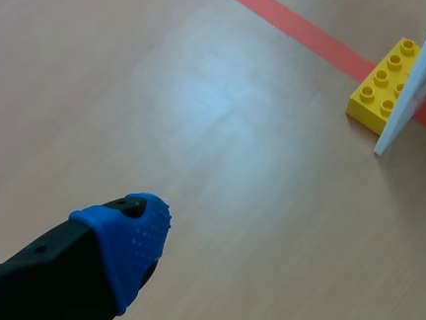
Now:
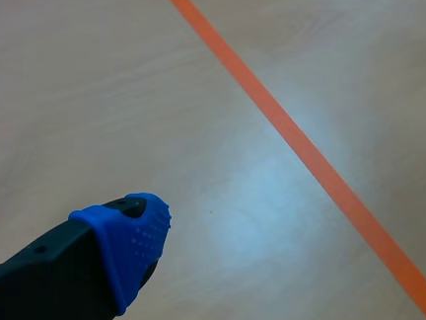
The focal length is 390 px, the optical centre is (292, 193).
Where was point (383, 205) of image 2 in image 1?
[333, 18]
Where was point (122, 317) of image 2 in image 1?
hidden
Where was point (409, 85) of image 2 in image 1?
out of view
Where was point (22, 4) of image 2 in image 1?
out of view
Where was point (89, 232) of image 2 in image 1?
on the gripper
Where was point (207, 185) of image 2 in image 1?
[129, 52]
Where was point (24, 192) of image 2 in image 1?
out of view
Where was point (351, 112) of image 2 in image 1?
out of view
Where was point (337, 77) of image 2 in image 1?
out of view
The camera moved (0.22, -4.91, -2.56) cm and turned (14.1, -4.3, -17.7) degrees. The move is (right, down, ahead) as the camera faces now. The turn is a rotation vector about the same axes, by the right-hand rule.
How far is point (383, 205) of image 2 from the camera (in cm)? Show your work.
Match in image 1: (333, 18)
Lens distortion: small
Without the rotation = (333, 18) rotated by (-14.1, 4.3, 17.7) degrees = (393, 144)
Shift in y = 144 - 205 = -61 px
Pixels from centre = 144 - 193 = -49 px
Depth = (focal length * move down - pixels from centre * move ahead) / shift = (390 * (-4.91) - (-49) * (-2.56)) / (-61) = (-1914.9 - 125.44) / (-61) = -2040.34 / (-61) = 33.4 cm
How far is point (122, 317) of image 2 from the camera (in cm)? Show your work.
Match in image 1: hidden, so can't triangulate
Estimated depth: about 26.1 cm
